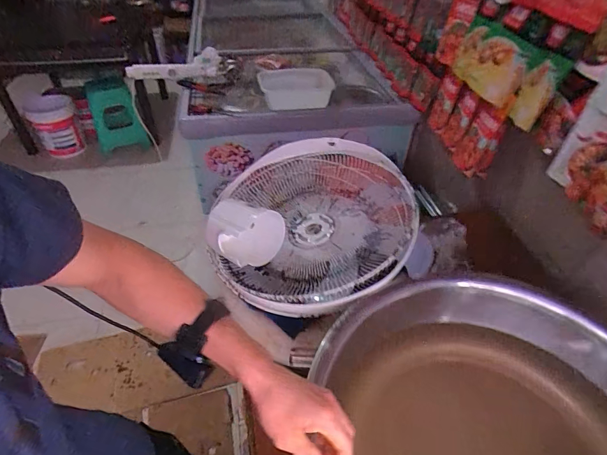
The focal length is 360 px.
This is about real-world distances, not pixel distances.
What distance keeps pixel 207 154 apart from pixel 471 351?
120.6 centimetres

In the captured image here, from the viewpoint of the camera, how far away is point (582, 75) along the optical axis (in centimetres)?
73.7

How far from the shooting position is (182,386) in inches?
56.31

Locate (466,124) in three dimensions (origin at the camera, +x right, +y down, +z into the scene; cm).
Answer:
(52.0, -32.9, 116.2)

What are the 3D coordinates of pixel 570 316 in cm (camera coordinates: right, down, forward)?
(48.3, 16.1, 65.8)

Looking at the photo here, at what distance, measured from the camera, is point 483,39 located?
3.391ft

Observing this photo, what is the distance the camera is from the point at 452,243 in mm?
873

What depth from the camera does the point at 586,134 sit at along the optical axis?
0.76m

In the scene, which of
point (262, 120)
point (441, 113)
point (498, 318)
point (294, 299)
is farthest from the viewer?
point (262, 120)

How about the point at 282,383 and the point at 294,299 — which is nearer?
the point at 282,383

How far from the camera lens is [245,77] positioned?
189.0cm

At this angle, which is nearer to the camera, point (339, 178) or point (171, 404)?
point (339, 178)

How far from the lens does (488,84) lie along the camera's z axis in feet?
3.60

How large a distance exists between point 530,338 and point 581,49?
0.60 metres

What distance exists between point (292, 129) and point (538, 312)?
1.14 meters

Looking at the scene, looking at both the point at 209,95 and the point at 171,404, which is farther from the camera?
the point at 209,95

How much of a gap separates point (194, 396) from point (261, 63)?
1.54 metres

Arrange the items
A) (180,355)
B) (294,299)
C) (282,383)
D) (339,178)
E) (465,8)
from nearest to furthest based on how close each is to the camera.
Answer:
(282,383) < (180,355) < (294,299) < (339,178) < (465,8)

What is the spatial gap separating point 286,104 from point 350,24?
1114mm

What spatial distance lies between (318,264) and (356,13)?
185.6cm

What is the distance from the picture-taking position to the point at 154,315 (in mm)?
433

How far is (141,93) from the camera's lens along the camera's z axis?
2.54 m

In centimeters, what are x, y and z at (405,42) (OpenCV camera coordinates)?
(42.0, -76.5, 150.4)
